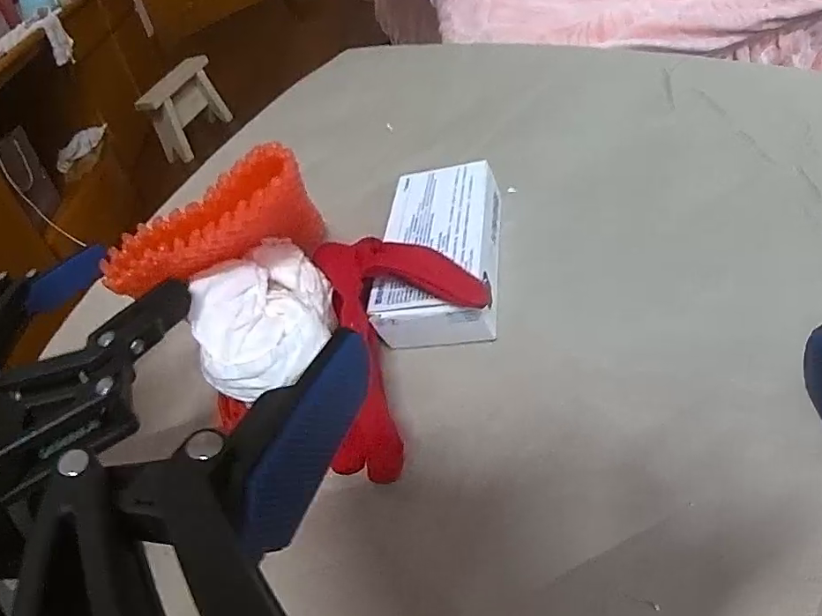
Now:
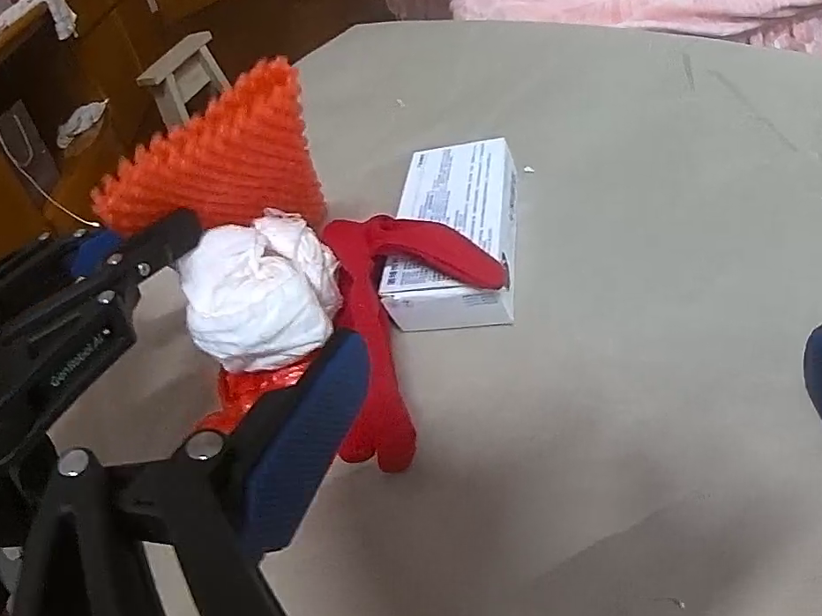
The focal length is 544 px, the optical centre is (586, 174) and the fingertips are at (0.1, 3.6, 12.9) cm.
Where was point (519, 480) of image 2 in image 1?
[511, 491]
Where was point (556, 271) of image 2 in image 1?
[542, 290]
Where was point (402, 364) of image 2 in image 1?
[391, 380]
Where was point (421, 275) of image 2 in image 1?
[406, 295]
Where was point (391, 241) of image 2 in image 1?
[378, 263]
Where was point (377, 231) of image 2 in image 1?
[365, 253]
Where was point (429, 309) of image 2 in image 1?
[414, 327]
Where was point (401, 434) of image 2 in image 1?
[391, 448]
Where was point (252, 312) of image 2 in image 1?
[274, 355]
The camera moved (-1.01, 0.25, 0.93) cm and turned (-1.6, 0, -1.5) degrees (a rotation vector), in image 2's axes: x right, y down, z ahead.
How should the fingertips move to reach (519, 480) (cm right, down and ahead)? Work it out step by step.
In image 1: (511, 491)
Lens distortion: too large to triangulate
Estimated depth ≈ 18.1 cm
Right of the camera ≈ -2.5 cm
Down from the camera ≈ 11.6 cm
Offset = (right, down, depth) − fingertips = (-2.5, 11.6, 18.1) − (0.1, 3.6, 12.9) = (-2.6, 8.0, 5.2) cm
Between the fingers? no
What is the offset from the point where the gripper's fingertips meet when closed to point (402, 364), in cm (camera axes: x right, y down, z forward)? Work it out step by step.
In image 1: (391, 380)
Lens distortion: too large to triangulate
Estimated depth ≈ 22.7 cm
Right of the camera ≈ -8.4 cm
Down from the camera ≈ 8.7 cm
Offset = (right, down, depth) − fingertips = (-8.4, 8.7, 22.7) − (0.1, 3.6, 12.9) = (-8.5, 5.1, 9.8) cm
Between the fingers? no
